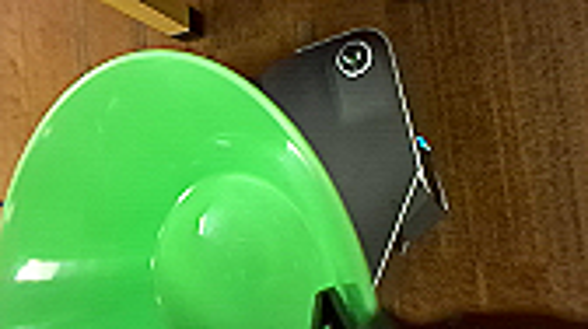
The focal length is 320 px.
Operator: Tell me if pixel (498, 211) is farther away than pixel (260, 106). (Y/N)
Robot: Y
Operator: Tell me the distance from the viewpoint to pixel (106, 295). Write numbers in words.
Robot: eighteen centimetres
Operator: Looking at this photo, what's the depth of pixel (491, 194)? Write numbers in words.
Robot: sixty-five centimetres
